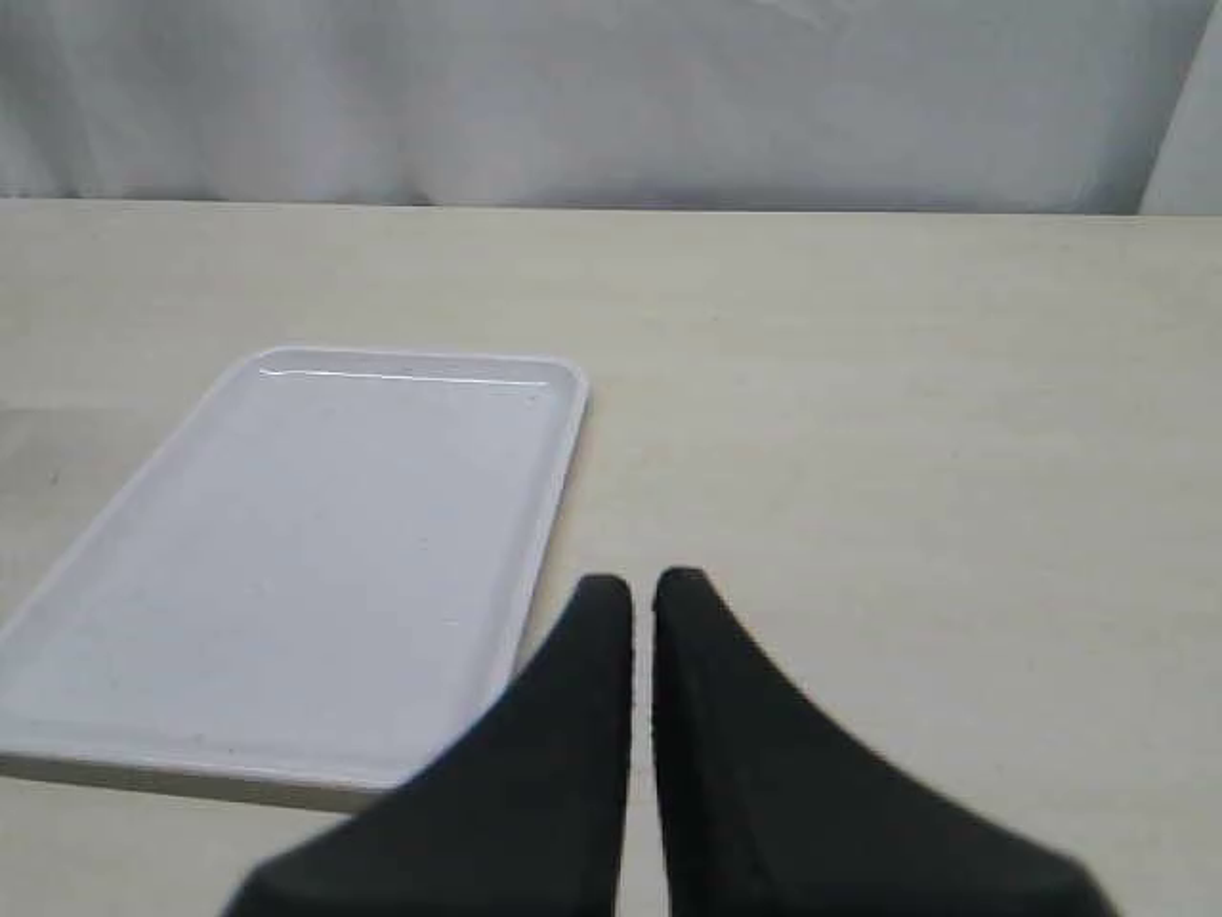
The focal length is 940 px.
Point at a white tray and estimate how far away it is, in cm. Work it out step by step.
Location: (294, 602)
Opposite edges: (61, 559), (534, 580)
Span in pixels = √((534 - 61)² + (580 - 559)²) = 473 px
True span ≈ 20.1 cm
Depth = focal length · true span / span in pixels = 940 · 20.1 / 473 = 39.9 cm
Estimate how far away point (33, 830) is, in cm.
30.7
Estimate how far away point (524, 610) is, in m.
0.37
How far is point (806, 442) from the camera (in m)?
0.47
